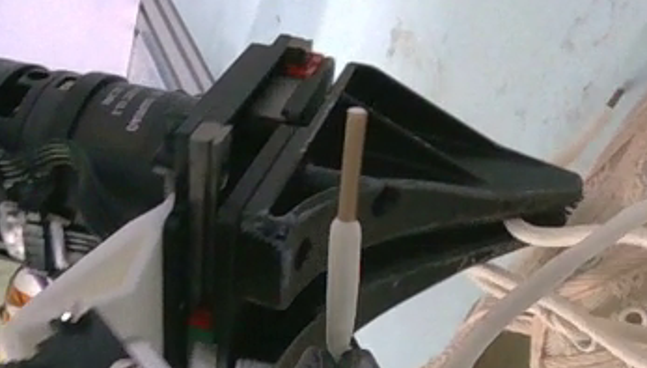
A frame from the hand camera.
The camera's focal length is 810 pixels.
How big is the depth gap between the spot at column 398, row 182 and the spot at column 146, row 256?
A: 40 millimeters
B: 19 millimeters
=> A
checking depth order, the spot at column 49, row 212 or the spot at column 414, row 15 nearer the camera?
A: the spot at column 49, row 212
B: the spot at column 414, row 15
=> A
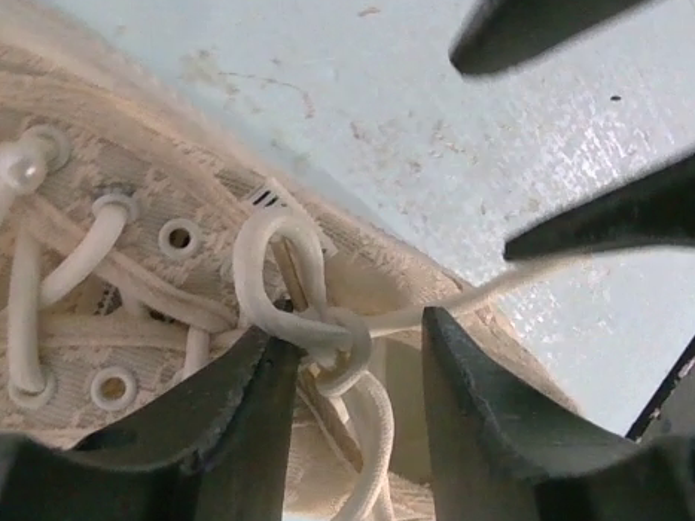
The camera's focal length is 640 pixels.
How big is the depth gap between the spot at column 575, row 298 and the spot at column 404, row 134?
A: 61 millimeters
B: 126 millimeters
=> A
checking depth order, the spot at column 350, row 115 or the spot at column 15, row 67 nearer the camera?
A: the spot at column 350, row 115
B: the spot at column 15, row 67
=> B
